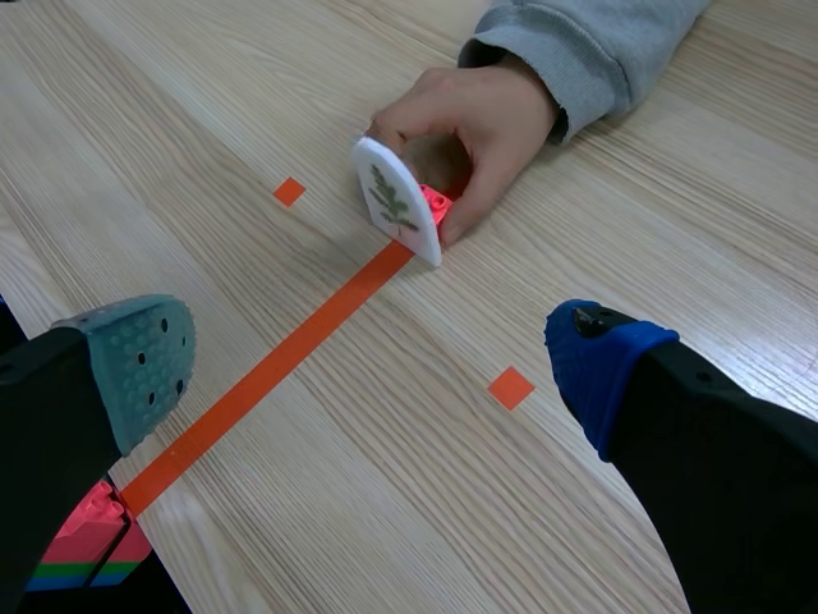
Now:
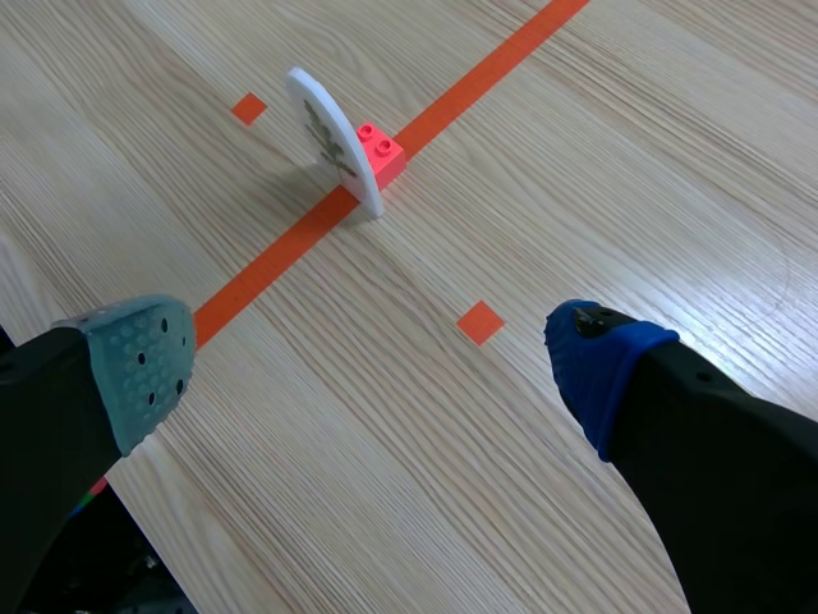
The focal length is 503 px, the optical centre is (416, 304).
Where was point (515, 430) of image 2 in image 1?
[550, 496]
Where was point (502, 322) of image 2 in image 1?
[533, 387]
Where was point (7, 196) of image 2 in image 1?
[73, 277]
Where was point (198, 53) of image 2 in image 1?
[244, 144]
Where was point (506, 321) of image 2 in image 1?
[536, 386]
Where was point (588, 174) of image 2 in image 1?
[610, 242]
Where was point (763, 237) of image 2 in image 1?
[789, 297]
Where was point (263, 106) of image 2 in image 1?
[303, 189]
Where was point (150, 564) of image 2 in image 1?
out of view
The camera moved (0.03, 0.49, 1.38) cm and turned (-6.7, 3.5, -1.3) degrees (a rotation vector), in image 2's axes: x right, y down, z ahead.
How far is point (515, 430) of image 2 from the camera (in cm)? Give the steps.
Same point in image 1: (550, 496)
Lens distortion: small
Corrected for the turn = (550, 496) rotated by (6.7, -3.5, 1.3) degrees = (510, 432)
Shift in x = 510 - 515 = -5 px, too small to triangulate
Estimated depth ≈ 26.6 cm
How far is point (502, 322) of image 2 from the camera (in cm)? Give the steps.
Same point in image 1: (533, 387)
Lens distortion: small
Corrected for the turn = (533, 387) rotated by (6.7, -3.5, 1.3) degrees = (499, 329)
Shift in y = 329 - 322 = 7 px, too small to triangulate
Estimated depth ≈ 28.4 cm
